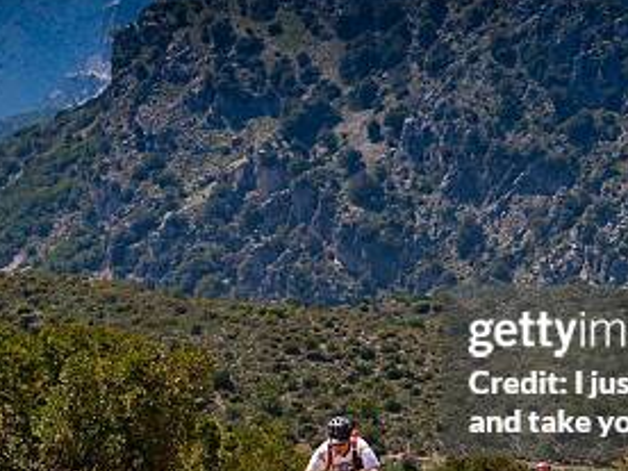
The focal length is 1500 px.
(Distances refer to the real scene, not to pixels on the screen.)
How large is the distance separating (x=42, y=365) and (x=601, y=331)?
59.5 ft

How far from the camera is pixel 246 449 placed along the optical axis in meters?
56.2

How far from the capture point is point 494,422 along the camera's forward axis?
57838mm

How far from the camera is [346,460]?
17.6 metres

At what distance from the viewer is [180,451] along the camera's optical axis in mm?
44280

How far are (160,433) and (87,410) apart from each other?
2.20 meters

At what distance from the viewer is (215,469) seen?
48.7 metres

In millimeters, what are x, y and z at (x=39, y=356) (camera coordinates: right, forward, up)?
(-8751, 47786, -3848)

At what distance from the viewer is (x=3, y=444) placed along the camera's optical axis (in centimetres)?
4159

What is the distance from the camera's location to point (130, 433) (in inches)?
1643

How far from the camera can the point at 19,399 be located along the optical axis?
45.0 metres

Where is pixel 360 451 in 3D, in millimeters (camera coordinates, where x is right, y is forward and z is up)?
(551, 17690, -2552)

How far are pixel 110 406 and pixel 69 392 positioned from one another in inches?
52.6

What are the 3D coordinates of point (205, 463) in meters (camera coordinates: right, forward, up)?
(-3.47, 48.10, -7.30)

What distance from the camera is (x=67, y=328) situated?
2045 inches
